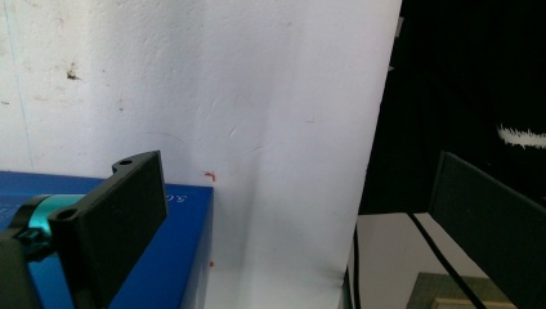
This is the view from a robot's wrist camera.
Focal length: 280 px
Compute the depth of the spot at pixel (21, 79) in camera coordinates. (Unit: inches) 8.5
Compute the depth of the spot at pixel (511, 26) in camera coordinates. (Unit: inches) 10.8
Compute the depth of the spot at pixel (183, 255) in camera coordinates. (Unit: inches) 6.4
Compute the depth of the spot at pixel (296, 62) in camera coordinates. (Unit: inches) 9.1
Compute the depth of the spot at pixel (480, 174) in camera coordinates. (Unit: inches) 3.1
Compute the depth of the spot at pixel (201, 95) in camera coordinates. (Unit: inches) 9.1
